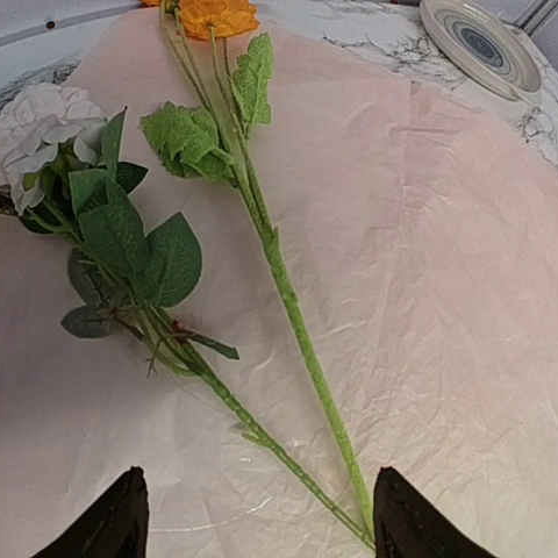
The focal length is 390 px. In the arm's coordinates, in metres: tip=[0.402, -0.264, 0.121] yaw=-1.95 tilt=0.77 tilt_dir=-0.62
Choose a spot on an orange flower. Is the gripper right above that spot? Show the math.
Orange flower: at (231, 18)
Spot straight below the gripper: (215, 449)
Error right in the image ≈ 0.002 m
Error up in the image ≈ 0.308 m
Image right, in the arm's axes = (cos(yaw), sin(yaw)) = (cos(-1.95), sin(-1.95)) = (-0.370, -0.929)
Image up, in the arm's axes = (-sin(yaw), cos(yaw)) = (0.929, -0.370)
Move = error right × image right + error up × image up = 0.002 × (-0.370, -0.929) + 0.308 × (0.929, -0.370) = (0.285, -0.116) m
Target = tip + move = (0.402, -0.264) + (0.285, -0.116) = (0.687, -0.380) m
Distance to move = √(0.285² + (-0.116)²) = 0.308 m
Lined up (within 0.02 m)? 0.308 ≥ 0.02, so no
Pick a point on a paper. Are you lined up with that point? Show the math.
Paper: at (441, 249)
Spot straight below the gripper: (215, 449)
Error right in the image ≈ 0.161 m
Error up in the image ≈ 0.126 m
Image right, in the arm's axes = (cos(yaw), sin(yaw)) = (cos(-1.95), sin(-1.95)) = (-0.370, -0.929)
Image up, in the arm's axes = (-sin(yaw), cos(yaw)) = (0.929, -0.370)
Move = error right × image right + error up × image up = 0.161 × (-0.370, -0.929) + 0.126 × (0.929, -0.370) = (0.057, -0.196) m
Target = tip + move = (0.402, -0.264) + (0.057, -0.196) = (0.459, -0.460) m
Distance to move = √(0.057² + (-0.196)²) = 0.204 m
Lined up (within 0.02 m)? 0.204 ≥ 0.02, so no
